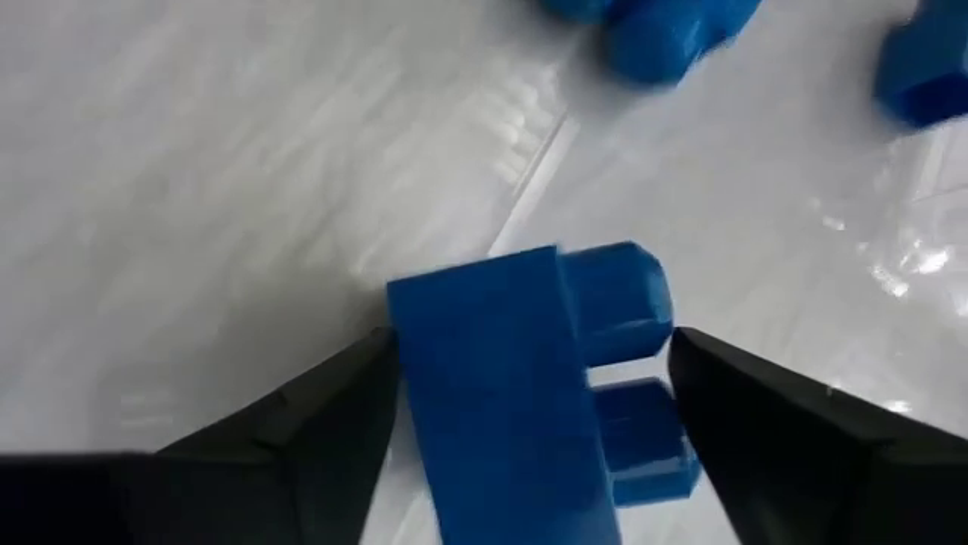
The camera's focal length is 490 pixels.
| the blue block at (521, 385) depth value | 10.1 cm |
